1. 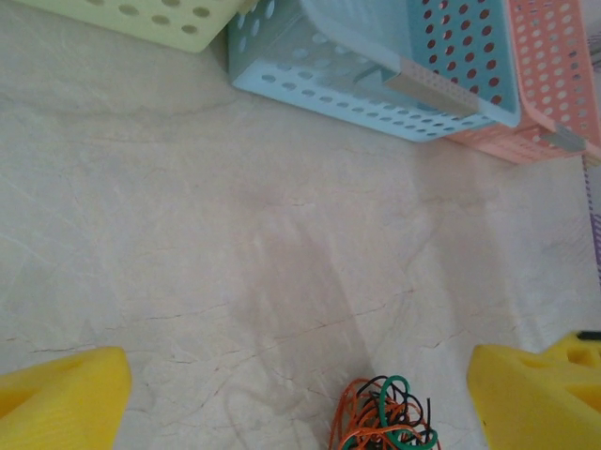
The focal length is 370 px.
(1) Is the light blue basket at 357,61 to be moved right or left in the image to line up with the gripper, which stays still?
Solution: left
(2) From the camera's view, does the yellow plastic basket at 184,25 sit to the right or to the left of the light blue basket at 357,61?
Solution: left
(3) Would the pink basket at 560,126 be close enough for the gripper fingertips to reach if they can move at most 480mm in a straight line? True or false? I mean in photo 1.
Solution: true
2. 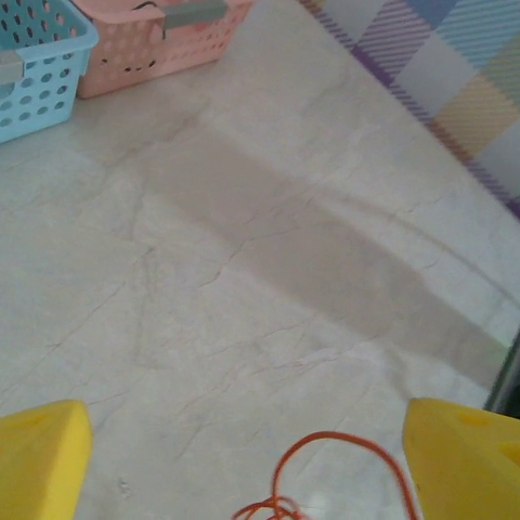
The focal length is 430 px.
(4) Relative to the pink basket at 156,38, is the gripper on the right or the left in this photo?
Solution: right
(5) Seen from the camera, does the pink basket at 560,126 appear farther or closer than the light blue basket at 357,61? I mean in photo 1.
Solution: farther
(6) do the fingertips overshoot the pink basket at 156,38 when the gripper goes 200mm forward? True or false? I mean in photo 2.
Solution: false
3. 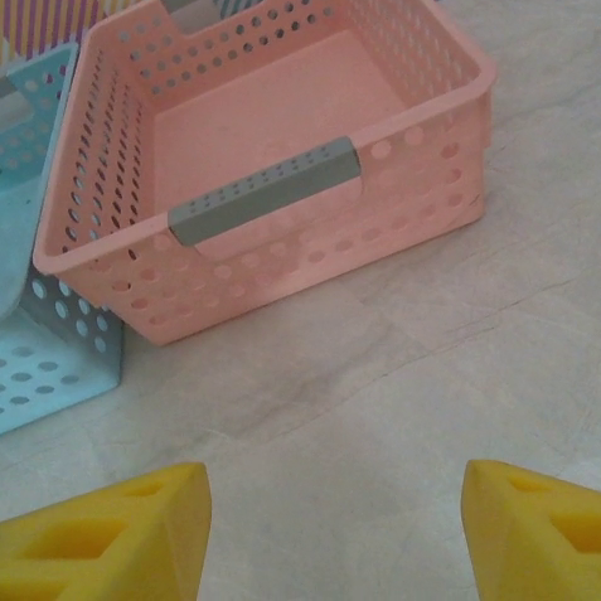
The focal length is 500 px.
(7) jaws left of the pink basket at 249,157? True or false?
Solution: false
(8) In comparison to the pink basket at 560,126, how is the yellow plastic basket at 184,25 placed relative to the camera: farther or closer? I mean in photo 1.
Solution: closer
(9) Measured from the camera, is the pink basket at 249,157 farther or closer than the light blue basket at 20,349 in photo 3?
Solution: farther
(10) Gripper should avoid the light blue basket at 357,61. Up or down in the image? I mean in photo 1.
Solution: down
